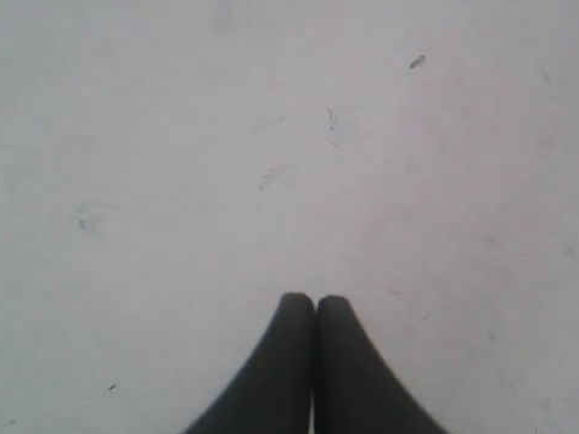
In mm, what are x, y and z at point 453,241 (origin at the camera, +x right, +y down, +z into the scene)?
(72, 11, 259)

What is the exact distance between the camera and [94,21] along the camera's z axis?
24.0 cm

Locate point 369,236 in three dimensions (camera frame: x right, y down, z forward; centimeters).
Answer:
(3.4, 0.8, 25.6)

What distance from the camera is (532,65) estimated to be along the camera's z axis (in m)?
0.254

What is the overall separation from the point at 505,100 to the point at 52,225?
0.640ft

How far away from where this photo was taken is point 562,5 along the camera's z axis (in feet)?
0.830

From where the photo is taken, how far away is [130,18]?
24.0cm

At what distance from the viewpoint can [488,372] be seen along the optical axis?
10.47 inches

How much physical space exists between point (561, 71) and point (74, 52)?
203 millimetres

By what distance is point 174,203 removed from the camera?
24.9cm

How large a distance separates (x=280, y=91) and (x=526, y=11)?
0.365ft

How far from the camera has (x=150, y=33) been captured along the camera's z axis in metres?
0.242

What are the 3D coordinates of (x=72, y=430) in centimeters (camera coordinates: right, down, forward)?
(-8.8, 8.7, 25.4)

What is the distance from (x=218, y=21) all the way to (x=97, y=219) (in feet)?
0.306

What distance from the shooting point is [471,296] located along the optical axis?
26.2cm

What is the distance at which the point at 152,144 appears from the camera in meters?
0.246

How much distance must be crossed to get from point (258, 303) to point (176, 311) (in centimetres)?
3.4

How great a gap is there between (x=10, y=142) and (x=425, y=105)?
168 mm
